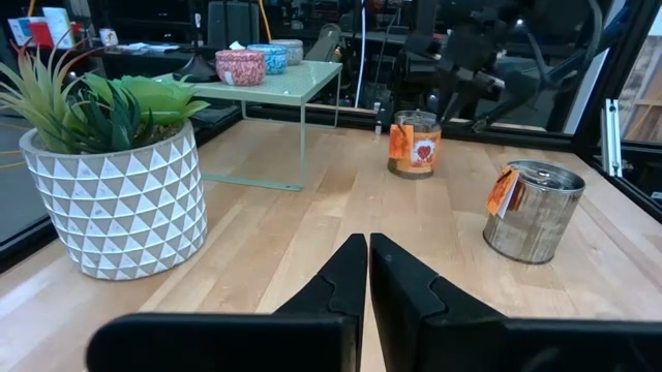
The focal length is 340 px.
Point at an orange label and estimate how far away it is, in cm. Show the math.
Pixel: (502, 190)
Endpoints: (491, 214), (512, 169)
Span in pixels = sqrt((512 - 491)**2 + (214 - 169)**2) = 50 px
Real span ~ 5.3 cm
Distance from the camera = focal length * real span / span in pixels = 340 * 5.3 / 50 = 36.0 cm
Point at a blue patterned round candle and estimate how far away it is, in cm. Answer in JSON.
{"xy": [274, 51], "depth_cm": 51.2}
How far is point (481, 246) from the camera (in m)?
0.373
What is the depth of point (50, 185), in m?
0.253
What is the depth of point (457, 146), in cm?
66.6
